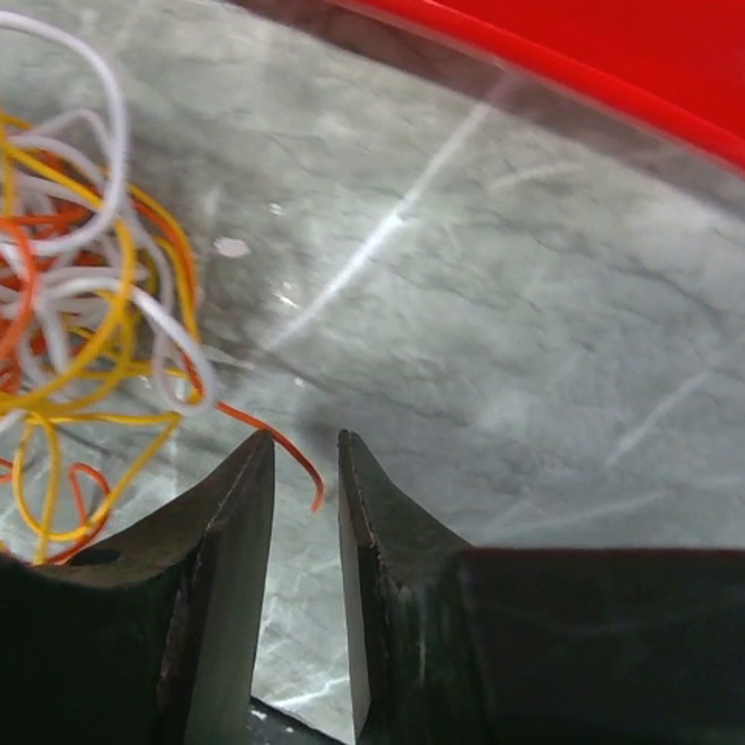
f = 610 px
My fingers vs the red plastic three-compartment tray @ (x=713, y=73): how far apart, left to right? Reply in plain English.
The left/right displacement of the red plastic three-compartment tray relative to the tool tip is 6.2 cm to the right.
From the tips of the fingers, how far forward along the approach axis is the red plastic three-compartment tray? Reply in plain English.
The remaining forward travel before the fingers are even with the red plastic three-compartment tray is 0.8 cm.
